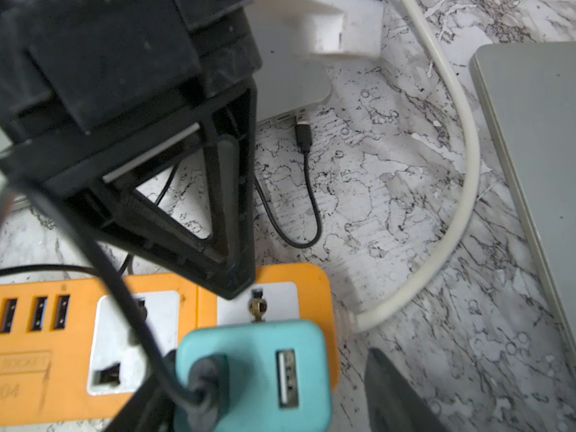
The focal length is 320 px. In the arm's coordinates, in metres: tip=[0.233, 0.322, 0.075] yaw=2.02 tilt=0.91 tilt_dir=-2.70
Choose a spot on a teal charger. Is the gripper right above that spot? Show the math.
Teal charger: at (280, 392)
Spot straight below the gripper: (279, 371)
Gap right in the picture ≈ 0.000 m
Gap up in the picture ≈ -0.004 m
Picture right, in the arm's axes = (cos(yaw), sin(yaw)) = (cos(2.02), sin(2.02)) = (-0.434, 0.901)
Picture up, in the arm's axes = (-sin(yaw), cos(yaw)) = (-0.901, -0.434)
Move = gap right × picture right + gap up × picture up = 0.000 × (-0.434, 0.901) + (-0.004) × (-0.901, -0.434) = (0.004, 0.002) m
Target = tip + move = (0.233, 0.322) + (0.004, 0.002) = (0.237, 0.324) m
Length of the move = √(0.004² + 0.002²) = 0.004 m
Lined up (within 0.02 m)? 0.004 < 0.02, so yes
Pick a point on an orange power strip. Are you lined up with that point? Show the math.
Orange power strip: at (38, 358)
Spot straight below the gripper: (279, 371)
Gap right in the picture ≈ -0.095 m
Gap up in the picture ≈ 0.001 m
Picture right, in the arm's axes = (cos(yaw), sin(yaw)) = (cos(2.02), sin(2.02)) = (-0.434, 0.901)
Picture up, in the arm's axes = (-sin(yaw), cos(yaw)) = (-0.901, -0.434)
Move = gap right × picture right + gap up × picture up = -0.095 × (-0.434, 0.901) + 0.001 × (-0.901, -0.434) = (0.040, -0.086) m
Target = tip + move = (0.233, 0.322) + (0.040, -0.086) = (0.273, 0.236) m
Length of the move = √(0.040² + (-0.086)²) = 0.095 m
Lined up (within 0.02 m)? 0.095 ≥ 0.02, so no
